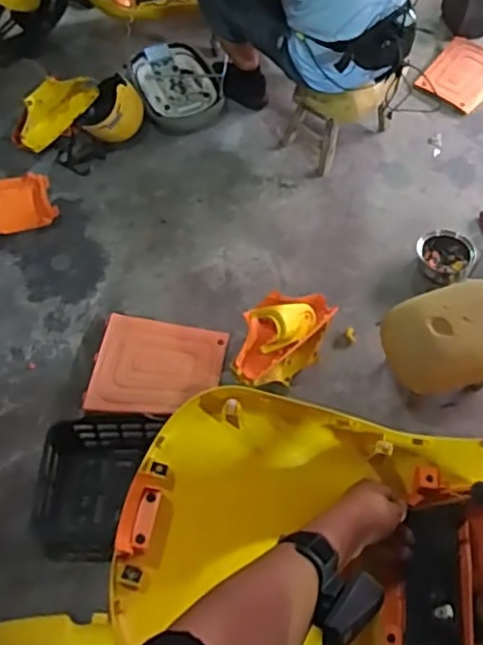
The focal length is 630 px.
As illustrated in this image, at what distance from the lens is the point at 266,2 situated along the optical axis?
173.4cm

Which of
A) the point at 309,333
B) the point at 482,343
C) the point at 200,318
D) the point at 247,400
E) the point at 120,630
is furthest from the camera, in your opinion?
the point at 200,318

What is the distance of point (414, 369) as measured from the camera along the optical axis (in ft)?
4.92

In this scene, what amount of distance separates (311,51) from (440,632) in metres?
1.43

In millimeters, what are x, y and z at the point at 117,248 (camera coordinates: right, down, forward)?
(-360, -220, 1892)

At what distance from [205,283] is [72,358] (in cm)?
40.6

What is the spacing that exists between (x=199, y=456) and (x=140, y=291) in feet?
3.86

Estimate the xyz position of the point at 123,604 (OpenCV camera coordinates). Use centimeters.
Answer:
(-10.3, 25.0, 61.4)

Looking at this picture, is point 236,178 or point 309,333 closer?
point 309,333

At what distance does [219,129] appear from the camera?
2114 mm

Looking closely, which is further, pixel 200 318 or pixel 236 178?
pixel 236 178

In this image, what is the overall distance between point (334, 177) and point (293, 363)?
687 mm

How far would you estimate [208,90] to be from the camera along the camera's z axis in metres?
2.09

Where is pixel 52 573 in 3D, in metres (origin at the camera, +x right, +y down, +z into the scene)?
(-0.413, 0.548, 1.529)

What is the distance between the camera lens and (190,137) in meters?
2.09

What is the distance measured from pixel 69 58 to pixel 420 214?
54.42 inches

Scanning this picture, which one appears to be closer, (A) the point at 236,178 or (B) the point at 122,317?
(B) the point at 122,317

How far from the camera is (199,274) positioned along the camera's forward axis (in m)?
1.85

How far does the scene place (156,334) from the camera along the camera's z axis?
69.64 inches

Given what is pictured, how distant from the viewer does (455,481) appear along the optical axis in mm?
801

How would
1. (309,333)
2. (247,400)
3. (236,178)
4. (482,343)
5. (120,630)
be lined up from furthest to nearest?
(236,178), (309,333), (482,343), (247,400), (120,630)

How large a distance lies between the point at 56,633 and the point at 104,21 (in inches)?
73.38

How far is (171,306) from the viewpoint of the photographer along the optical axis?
1815 mm
